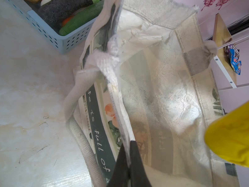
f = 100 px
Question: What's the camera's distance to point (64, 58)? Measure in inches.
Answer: 10.7 in.

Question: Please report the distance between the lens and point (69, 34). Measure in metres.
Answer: 0.208 m.

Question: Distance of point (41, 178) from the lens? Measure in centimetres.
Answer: 22.2 cm.

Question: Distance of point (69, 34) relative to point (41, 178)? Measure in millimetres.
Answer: 278 mm.

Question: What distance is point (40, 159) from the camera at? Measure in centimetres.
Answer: 22.5 cm.

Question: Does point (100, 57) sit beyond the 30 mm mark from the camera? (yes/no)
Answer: Yes.

